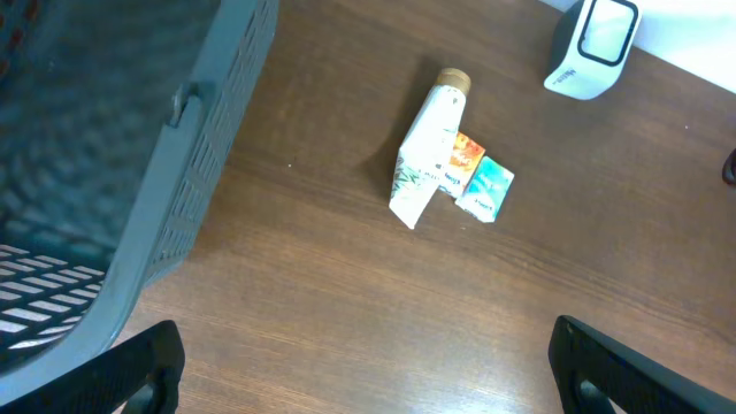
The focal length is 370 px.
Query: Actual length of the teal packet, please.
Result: Around 7.7 centimeters, longest side.
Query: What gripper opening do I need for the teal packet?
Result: Around 5.2 centimeters, I'd say.
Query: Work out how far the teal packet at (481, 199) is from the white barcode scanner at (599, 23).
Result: About 29.9 centimeters, straight-line.
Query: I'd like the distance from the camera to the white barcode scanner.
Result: That's 50.9 centimeters.
